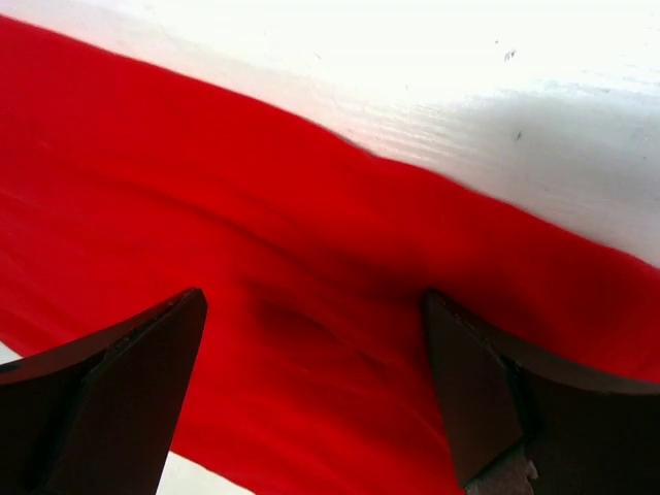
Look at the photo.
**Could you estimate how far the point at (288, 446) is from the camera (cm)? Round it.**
20 cm.

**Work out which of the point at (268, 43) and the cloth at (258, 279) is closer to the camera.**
The point at (268, 43).

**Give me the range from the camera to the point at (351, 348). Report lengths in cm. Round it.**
17 cm.

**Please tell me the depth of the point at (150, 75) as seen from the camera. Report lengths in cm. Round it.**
16 cm.

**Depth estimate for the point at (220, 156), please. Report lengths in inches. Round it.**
6 in.

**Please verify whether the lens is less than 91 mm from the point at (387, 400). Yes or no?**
No.

